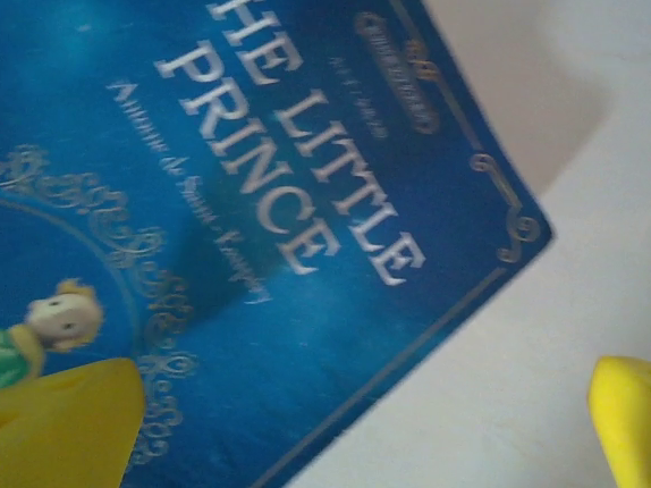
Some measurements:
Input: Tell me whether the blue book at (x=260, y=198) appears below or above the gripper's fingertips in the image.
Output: above
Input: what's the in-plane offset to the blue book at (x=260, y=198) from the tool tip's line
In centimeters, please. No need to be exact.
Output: 3 to the left and 3 up
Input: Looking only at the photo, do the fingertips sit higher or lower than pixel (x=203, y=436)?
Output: higher
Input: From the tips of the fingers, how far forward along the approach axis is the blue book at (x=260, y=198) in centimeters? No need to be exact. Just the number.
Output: 4
